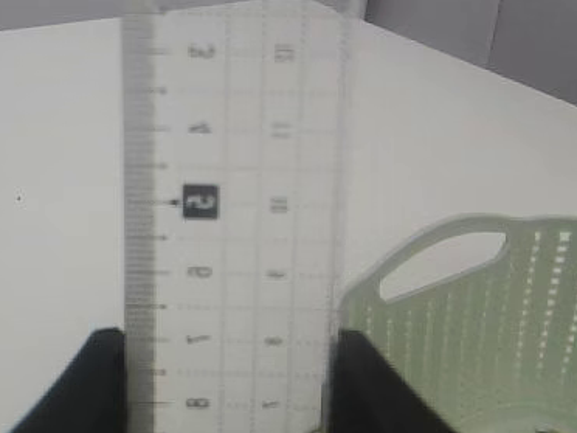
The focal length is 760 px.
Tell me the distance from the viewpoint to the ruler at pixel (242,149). 10.4 centimetres.
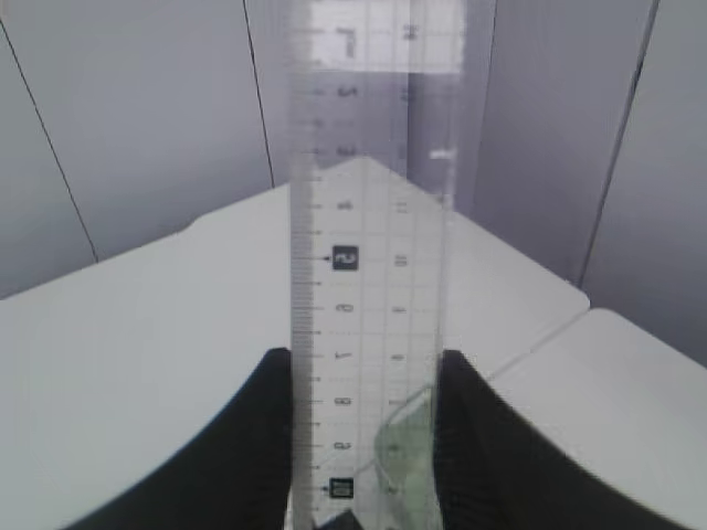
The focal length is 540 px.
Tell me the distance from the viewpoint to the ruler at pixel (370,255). 11.0 centimetres.
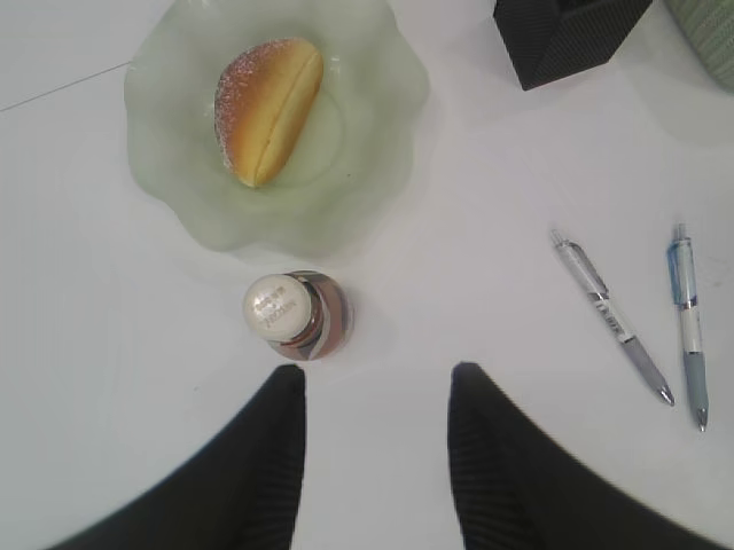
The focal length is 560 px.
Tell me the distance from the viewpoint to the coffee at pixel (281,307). 26.7 centimetres.
